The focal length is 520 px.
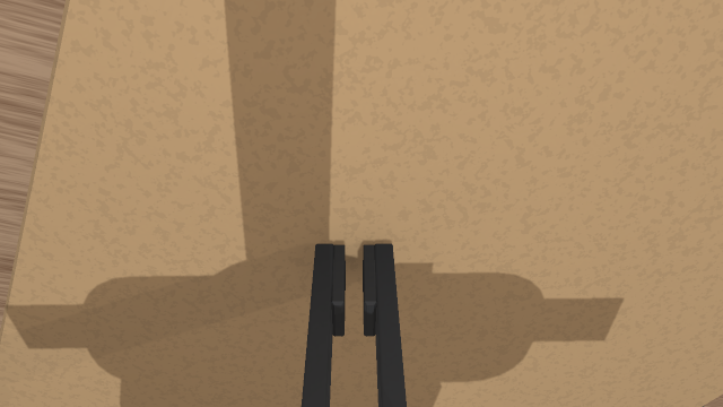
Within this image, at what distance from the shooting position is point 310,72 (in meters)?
0.082

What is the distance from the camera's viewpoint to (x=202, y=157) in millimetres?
91

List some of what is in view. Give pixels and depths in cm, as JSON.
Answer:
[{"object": "box", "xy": [355, 140], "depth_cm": 9.0}]

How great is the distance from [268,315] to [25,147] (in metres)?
0.111

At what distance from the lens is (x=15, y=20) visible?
0.144 meters

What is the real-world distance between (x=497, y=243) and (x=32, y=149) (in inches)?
5.95

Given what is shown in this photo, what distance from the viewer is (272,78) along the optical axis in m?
0.082

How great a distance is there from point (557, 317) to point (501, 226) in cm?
3.3

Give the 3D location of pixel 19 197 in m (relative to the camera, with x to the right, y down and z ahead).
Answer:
(-0.119, -0.002, 0.180)

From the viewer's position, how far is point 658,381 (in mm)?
136

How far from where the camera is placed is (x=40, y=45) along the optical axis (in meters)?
0.148

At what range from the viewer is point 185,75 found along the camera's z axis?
8.2 cm

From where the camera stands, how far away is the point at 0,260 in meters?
0.197

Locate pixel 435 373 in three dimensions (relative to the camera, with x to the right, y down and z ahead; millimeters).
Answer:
(19, 43, 131)
